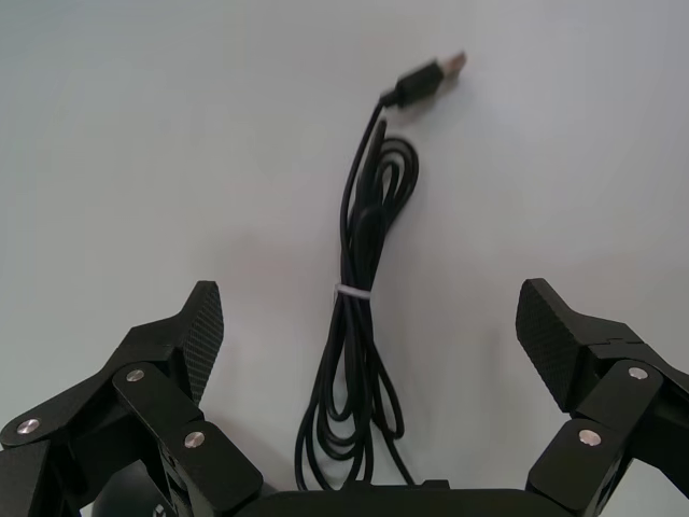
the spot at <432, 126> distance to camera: 18.5 cm.
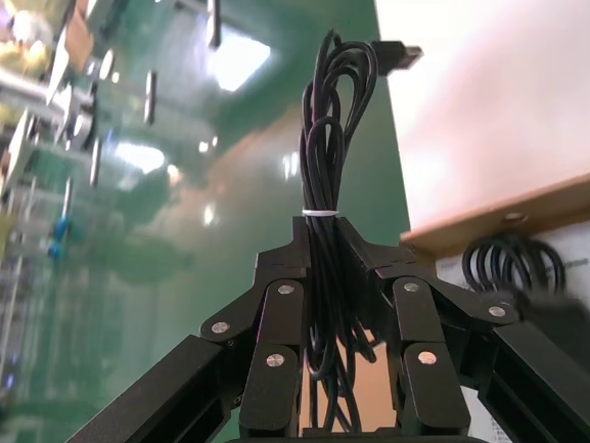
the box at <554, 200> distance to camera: 29.3 cm.
